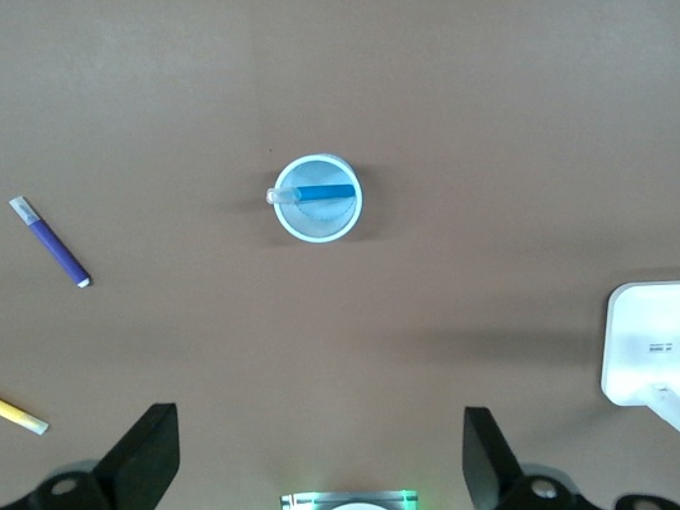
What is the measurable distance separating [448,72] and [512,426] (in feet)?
1.559

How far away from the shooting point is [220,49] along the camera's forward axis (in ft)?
1.809

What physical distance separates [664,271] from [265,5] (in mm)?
581

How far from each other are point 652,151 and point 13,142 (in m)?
0.767

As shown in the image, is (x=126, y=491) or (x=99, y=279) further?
(x=99, y=279)

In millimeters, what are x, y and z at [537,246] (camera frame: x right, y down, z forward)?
(246, -10, 596)

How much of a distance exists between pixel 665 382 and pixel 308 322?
468 mm

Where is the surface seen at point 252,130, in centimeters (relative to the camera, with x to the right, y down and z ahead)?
(-10.4, -14.8, 57.4)

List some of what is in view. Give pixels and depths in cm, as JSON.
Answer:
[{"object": "marker", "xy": [318, 191], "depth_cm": 53.3}]

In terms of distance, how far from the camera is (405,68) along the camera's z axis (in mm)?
547

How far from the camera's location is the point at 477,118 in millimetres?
558

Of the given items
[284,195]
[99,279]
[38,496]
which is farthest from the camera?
[99,279]

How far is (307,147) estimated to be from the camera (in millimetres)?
577

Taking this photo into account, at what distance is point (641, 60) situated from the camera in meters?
0.532

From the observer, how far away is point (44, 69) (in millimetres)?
566

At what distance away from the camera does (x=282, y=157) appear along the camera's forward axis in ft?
1.907

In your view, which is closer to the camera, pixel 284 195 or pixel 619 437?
pixel 284 195

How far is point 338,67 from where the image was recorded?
0.551 meters
